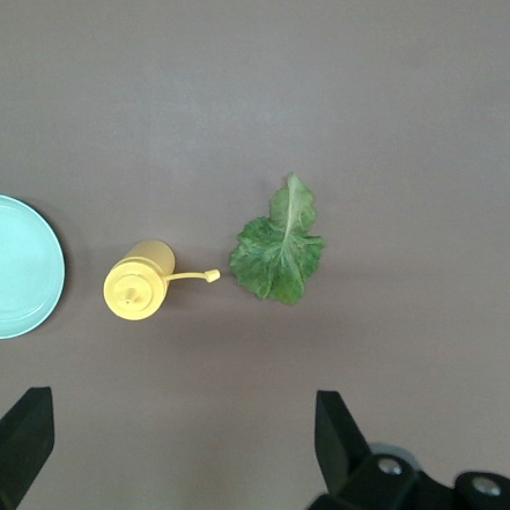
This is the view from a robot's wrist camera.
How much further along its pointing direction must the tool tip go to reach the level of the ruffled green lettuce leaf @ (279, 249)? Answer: Around 431 millimeters forward.
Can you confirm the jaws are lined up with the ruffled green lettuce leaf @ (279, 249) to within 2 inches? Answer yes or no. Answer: No
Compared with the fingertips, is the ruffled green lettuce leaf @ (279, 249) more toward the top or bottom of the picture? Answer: The ruffled green lettuce leaf @ (279, 249) is nearer the top of the picture than the fingertips.
